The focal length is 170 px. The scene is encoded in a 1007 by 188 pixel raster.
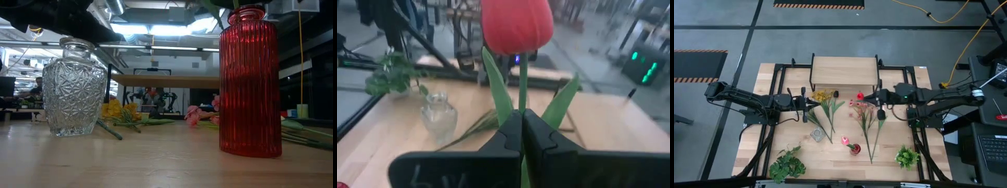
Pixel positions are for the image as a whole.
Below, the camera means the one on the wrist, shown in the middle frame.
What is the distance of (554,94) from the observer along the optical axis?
0.684 metres

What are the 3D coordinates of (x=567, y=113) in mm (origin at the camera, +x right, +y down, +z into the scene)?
(140, 44, 363)

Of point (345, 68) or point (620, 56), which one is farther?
point (620, 56)

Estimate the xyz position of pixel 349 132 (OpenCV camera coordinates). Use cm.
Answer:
(-38.1, 9.9, 41.3)

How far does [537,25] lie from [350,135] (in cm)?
52.3

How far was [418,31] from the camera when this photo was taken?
57.4 cm

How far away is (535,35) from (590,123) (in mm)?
309

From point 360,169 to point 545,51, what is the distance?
3.417m

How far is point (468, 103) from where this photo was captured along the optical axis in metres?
0.566

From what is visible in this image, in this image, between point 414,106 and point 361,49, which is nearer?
point 414,106

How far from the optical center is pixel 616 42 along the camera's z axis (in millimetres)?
3777

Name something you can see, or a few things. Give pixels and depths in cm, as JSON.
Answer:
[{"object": "red tulip", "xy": [516, 25], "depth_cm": 8.7}]

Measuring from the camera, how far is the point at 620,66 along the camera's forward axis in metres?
3.241

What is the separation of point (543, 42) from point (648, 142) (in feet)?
1.165

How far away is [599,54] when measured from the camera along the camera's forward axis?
3.693 meters

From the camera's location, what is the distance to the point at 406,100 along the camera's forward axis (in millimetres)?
534

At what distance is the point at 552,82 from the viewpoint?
722mm

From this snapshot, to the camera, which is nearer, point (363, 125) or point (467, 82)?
point (363, 125)
